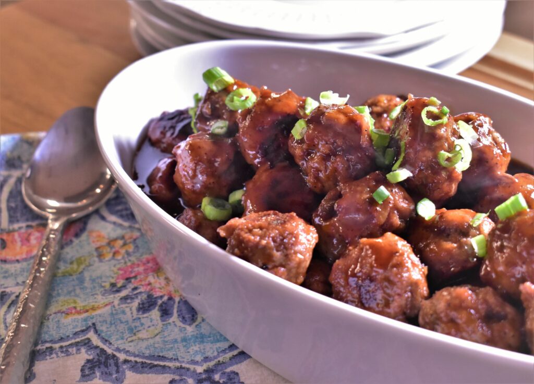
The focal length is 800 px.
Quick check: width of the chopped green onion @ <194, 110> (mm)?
About 4 millimeters, judging by the image.
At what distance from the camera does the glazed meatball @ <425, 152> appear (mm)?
Approximately 267 millimeters.
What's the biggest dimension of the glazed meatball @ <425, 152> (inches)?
That's around 1.5 inches.
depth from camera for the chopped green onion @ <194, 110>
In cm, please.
Somewhere near 33.1 centimeters.
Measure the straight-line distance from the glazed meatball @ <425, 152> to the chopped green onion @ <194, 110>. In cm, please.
Roughly 10.7 centimeters.
